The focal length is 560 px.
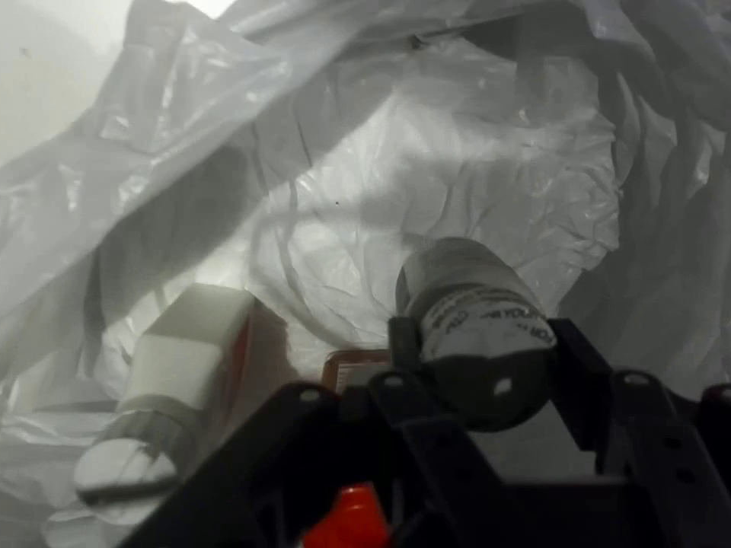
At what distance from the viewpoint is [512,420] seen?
15.1 centimetres

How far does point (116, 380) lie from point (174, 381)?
92 mm

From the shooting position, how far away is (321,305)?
27.3cm

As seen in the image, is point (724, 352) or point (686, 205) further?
point (686, 205)

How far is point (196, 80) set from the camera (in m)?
0.169

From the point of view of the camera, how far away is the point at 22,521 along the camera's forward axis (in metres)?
0.208

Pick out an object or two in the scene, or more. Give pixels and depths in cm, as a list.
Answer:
- white bottle (454,271): 17.3 cm

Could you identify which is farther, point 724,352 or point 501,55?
point 501,55

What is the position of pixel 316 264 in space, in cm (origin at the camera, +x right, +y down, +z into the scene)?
(-2.3, -0.5, 26.8)

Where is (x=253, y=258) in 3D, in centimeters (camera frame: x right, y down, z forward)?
(-5.3, -0.7, 26.7)

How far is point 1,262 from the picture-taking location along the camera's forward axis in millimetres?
176

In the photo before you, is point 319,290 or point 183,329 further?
point 319,290

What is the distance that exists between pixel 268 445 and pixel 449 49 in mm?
195

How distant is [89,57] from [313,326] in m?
0.154

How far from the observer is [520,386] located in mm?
149

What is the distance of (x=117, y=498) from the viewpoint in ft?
0.555

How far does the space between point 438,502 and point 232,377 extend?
17.0 centimetres

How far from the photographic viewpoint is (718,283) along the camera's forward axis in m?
0.218
